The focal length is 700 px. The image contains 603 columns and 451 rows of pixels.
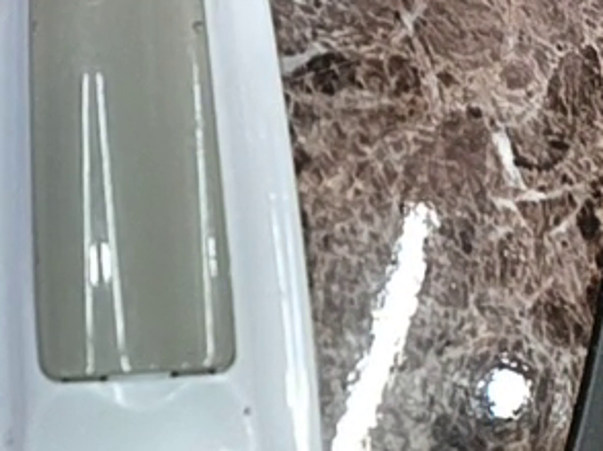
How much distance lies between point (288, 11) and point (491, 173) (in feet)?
0.159

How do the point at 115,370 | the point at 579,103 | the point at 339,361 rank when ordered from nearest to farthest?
the point at 115,370
the point at 339,361
the point at 579,103

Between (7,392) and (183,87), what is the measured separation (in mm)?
45

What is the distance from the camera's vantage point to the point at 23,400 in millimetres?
79

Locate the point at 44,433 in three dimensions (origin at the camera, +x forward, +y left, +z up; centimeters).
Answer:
(7.8, 3.0, -2.5)

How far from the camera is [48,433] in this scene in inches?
3.07

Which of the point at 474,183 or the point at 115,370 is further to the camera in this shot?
the point at 474,183

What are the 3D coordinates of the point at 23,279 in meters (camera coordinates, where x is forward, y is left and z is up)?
(0.084, 0.035, -0.007)

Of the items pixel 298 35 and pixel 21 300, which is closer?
pixel 21 300

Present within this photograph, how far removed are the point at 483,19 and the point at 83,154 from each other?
0.309ft

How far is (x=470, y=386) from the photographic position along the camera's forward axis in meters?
0.116

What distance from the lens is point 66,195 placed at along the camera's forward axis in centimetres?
8.3

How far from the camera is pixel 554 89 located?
14.1cm

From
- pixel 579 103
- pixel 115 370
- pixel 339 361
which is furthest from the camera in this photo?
pixel 579 103

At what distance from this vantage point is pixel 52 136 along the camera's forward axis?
0.275ft

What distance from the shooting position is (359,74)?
12.9 centimetres

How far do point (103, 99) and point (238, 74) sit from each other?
0.073 ft

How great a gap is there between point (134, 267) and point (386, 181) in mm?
55

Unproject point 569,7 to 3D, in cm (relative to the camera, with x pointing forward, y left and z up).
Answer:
(15.0, -6.3, 5.0)

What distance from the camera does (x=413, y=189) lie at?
0.409 ft

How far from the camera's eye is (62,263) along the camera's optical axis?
8.1cm

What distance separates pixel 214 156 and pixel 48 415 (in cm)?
3.8
